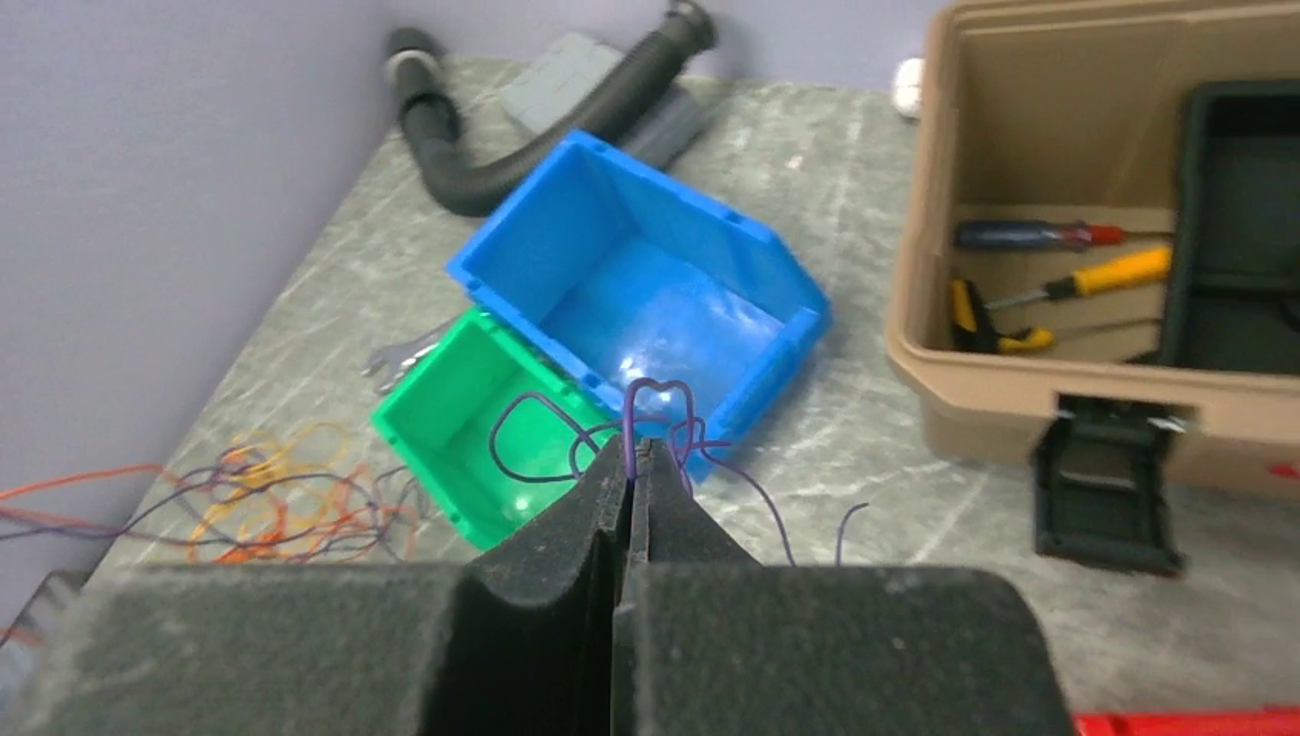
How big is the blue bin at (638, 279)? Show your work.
Real size ≈ 25.1 cm
Edge pixels: (523, 182), (778, 394)
Size in pixels = √((778 - 523)² + (394 - 182)²) = 332 px
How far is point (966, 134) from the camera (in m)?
0.432
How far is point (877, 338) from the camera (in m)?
0.489
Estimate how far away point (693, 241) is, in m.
0.513
